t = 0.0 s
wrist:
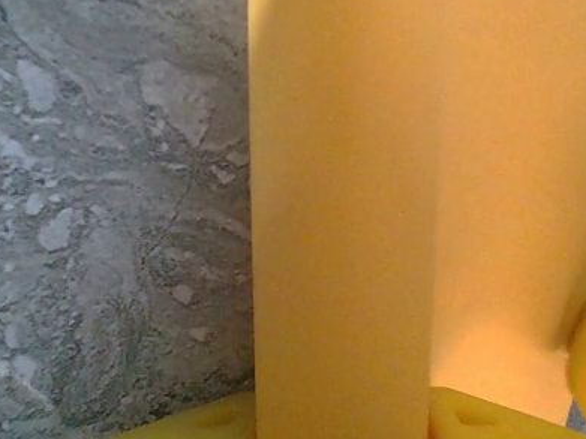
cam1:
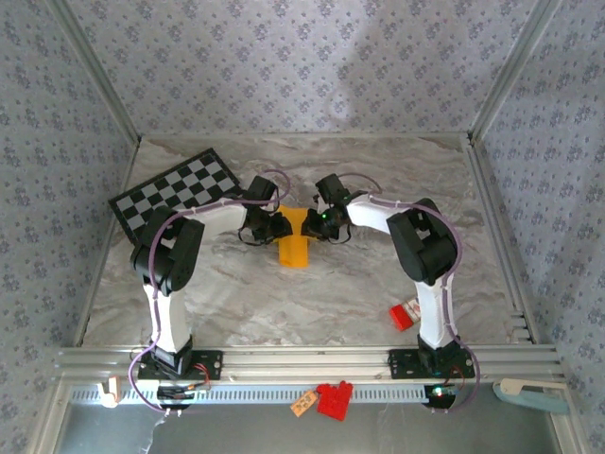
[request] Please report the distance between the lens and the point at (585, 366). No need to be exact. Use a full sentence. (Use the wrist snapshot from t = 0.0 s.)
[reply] Relative to the camera, the point at (585, 366) sits at a depth of 109 millimeters.
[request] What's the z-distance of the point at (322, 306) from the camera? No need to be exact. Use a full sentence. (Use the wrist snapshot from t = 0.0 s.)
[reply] The estimated depth of the point at (322, 306) from the camera is 65 millimeters.
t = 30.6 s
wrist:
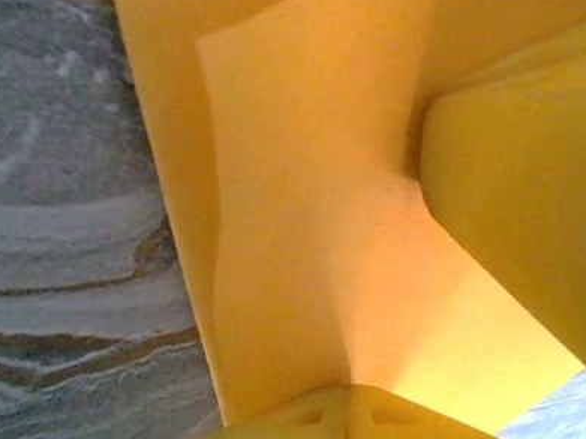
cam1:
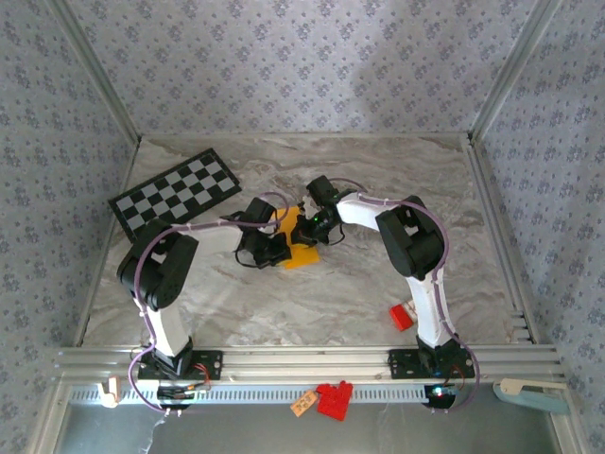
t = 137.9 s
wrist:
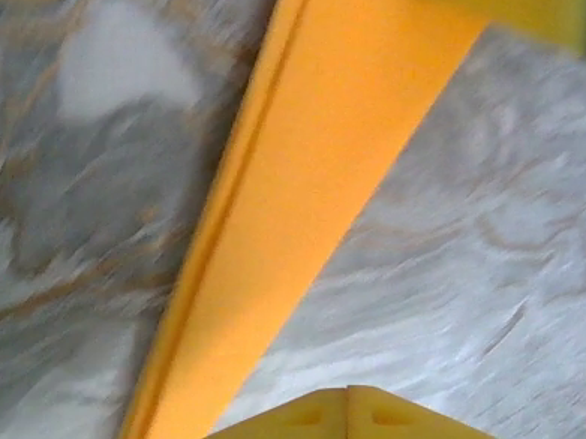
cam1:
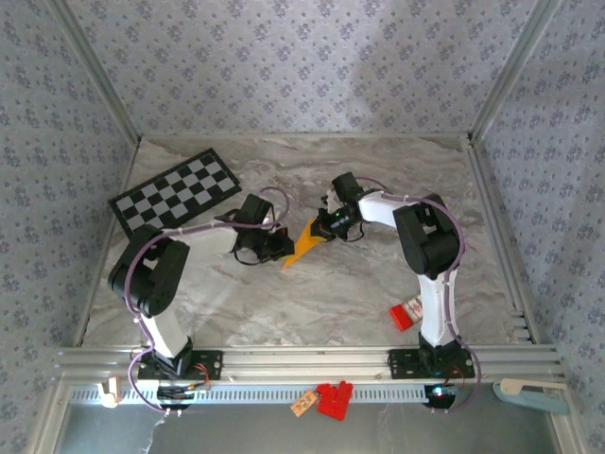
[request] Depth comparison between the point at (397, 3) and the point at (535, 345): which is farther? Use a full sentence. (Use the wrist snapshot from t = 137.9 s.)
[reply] Between the point at (535, 345) and the point at (397, 3), the one that lies farther from the camera is the point at (535, 345).
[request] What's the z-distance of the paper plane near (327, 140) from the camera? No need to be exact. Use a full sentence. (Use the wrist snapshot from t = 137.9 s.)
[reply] The range from the camera to the paper plane near (327, 140) is 113 millimeters.
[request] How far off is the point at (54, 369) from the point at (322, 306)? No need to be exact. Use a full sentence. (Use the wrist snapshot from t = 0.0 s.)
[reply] The straight-line distance between the point at (322, 306) and the point at (54, 369) is 37 millimeters.
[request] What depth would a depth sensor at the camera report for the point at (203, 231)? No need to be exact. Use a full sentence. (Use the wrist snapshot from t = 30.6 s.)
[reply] The z-distance from the camera to the point at (203, 231) is 65 millimeters.
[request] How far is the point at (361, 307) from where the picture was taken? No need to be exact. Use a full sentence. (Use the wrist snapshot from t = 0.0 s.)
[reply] The point at (361, 307) is at a depth of 64 millimeters.
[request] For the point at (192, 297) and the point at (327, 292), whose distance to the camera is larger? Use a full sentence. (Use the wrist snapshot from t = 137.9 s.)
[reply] Of the point at (192, 297) and the point at (327, 292), the one with the larger depth is the point at (327, 292).
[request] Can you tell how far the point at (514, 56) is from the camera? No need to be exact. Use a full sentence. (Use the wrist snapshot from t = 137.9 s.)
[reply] Relative to the camera, the point at (514, 56) sits at a depth of 146 millimeters.
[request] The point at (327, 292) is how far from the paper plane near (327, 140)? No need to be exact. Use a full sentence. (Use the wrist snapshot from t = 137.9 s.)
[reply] The estimated distance from the point at (327, 292) to the paper plane near (327, 140) is 35 millimeters.
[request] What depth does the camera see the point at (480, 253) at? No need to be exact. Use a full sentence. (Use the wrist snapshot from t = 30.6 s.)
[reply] In camera coordinates, the point at (480, 253) has a depth of 70 millimeters.
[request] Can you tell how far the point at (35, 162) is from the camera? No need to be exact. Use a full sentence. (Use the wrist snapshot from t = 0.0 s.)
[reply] The point at (35, 162) sits 68 millimeters from the camera.
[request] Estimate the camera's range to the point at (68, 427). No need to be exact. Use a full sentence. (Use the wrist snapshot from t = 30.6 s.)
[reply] The point at (68, 427) appears at a camera distance of 69 millimeters.
